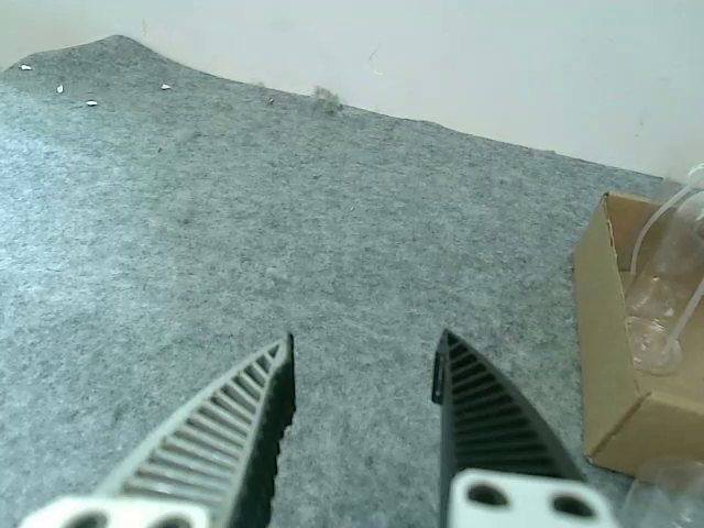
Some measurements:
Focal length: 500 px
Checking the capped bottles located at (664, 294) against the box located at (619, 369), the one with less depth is the box.
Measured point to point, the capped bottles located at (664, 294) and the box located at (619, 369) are 12.6 cm apart.
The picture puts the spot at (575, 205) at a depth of 38.5 cm.
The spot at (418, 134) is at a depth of 45.3 cm.
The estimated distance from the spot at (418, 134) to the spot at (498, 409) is 39.0 cm.
